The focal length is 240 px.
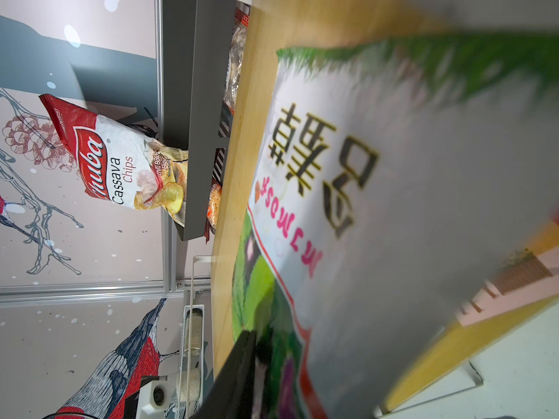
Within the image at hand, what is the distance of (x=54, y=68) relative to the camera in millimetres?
353

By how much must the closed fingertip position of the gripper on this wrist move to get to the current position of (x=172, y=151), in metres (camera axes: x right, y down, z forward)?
(-0.159, -0.130, 0.251)

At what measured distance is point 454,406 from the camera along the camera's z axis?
33.7cm

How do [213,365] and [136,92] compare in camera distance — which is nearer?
[213,365]

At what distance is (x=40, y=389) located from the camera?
0.56 metres

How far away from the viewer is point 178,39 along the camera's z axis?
0.31 m

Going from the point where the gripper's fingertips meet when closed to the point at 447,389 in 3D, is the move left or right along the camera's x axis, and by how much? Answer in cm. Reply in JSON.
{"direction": "right", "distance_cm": 24.6}

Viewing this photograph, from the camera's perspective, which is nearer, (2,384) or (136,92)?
(136,92)

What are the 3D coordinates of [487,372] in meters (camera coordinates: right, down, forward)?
(0.267, 0.196, 0.304)

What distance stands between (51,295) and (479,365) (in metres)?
0.96

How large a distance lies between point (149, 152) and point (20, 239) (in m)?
0.46

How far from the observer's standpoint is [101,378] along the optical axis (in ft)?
1.96

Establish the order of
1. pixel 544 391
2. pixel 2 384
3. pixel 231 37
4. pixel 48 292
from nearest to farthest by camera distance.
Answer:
pixel 231 37
pixel 544 391
pixel 2 384
pixel 48 292

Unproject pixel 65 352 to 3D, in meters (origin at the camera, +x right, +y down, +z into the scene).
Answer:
(-0.550, 0.341, 0.605)

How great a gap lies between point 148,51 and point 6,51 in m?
0.18

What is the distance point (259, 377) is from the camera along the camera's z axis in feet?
0.28

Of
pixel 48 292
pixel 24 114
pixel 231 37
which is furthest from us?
pixel 48 292

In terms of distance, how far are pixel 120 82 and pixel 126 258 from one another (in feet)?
1.49

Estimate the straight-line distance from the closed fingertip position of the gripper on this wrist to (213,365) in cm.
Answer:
19.4

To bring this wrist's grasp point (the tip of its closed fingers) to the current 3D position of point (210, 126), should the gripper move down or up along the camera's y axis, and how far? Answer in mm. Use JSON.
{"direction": "up", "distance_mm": 144}

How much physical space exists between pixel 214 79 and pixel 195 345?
23.67 inches

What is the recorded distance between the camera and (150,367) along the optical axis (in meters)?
0.64

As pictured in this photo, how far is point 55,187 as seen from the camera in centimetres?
47.8

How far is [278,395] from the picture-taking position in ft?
0.25

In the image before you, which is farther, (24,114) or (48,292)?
(48,292)

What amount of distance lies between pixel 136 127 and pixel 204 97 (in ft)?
0.86

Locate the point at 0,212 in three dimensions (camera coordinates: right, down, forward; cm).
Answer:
(-57.2, 0.6, 48.2)
